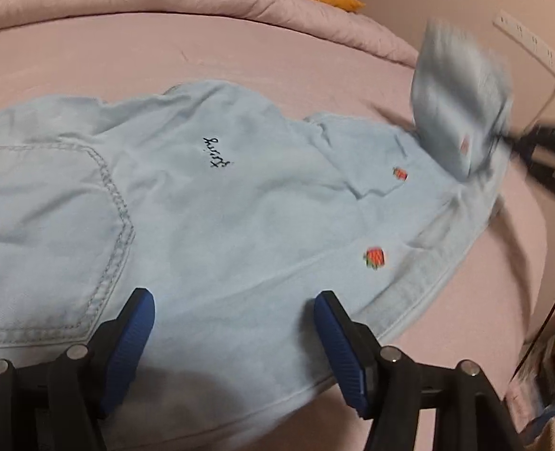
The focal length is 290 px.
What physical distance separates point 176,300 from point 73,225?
59mm

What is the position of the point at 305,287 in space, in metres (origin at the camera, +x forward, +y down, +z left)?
(0.133, 0.029, -0.013)

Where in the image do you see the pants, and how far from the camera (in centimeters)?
(461, 100), 26.3 centimeters

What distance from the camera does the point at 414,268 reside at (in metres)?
0.165

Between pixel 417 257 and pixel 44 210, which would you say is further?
pixel 417 257

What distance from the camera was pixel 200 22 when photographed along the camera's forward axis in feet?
1.158

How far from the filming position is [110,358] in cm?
6.2

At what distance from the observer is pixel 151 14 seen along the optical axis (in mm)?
326

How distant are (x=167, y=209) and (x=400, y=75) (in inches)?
27.03

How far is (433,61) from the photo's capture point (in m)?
0.263

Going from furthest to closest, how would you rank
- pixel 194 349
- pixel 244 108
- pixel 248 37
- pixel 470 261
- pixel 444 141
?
pixel 248 37 → pixel 444 141 → pixel 470 261 → pixel 244 108 → pixel 194 349

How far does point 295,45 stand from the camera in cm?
41.0

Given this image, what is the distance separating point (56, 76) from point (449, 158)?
40.8cm

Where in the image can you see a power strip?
(531, 43)

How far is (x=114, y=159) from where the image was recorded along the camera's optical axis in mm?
135

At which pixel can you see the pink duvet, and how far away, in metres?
(141, 0), 0.307 metres

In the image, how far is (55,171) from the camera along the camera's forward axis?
0.115 metres

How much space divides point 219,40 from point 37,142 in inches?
11.18

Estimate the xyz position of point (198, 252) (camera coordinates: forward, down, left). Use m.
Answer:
(0.124, 0.012, 0.035)

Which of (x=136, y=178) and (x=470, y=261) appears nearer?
(x=136, y=178)
